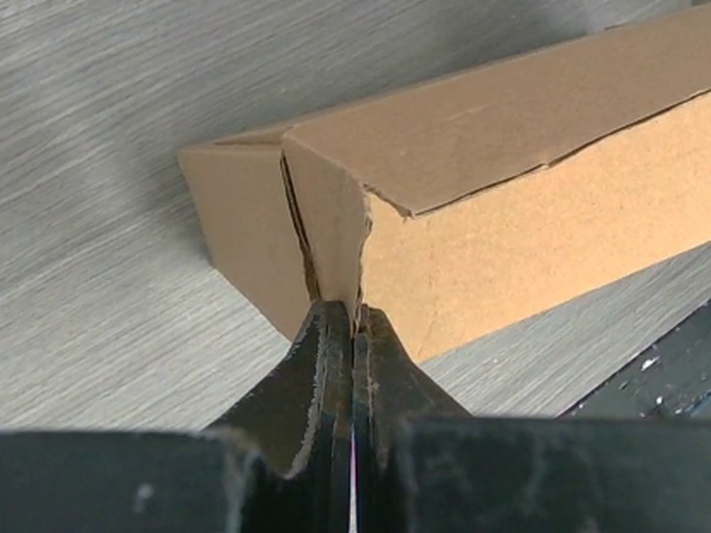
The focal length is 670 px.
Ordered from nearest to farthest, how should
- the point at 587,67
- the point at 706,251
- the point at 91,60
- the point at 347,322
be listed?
the point at 347,322 → the point at 587,67 → the point at 91,60 → the point at 706,251

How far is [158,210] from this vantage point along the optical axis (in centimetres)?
31.6

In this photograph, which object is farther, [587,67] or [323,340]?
[587,67]

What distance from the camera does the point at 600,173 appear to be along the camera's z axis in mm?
175

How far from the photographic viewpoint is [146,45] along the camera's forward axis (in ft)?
1.00

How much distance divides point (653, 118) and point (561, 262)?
0.04 metres

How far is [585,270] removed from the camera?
0.19 m

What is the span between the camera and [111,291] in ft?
1.02

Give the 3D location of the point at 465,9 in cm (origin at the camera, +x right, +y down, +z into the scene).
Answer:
(6.1, -14.3, 36.5)

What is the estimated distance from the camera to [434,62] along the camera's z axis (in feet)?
1.19

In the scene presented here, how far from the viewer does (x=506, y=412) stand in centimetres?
40.5

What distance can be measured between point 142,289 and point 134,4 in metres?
0.13

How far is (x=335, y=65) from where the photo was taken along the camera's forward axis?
1.117 ft

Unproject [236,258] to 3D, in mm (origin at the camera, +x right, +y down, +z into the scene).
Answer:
(-47, -3, 269)

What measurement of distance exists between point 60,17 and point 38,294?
0.12m

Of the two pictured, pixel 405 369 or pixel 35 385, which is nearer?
pixel 405 369

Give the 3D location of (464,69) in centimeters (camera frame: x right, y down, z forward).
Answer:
(6.1, -11.0, 36.9)

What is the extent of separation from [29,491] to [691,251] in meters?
0.48

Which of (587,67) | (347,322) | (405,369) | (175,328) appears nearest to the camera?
(405,369)

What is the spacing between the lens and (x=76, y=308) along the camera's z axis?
0.31 m

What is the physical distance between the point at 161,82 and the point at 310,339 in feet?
0.76

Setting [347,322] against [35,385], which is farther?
[35,385]

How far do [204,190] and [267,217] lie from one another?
91mm
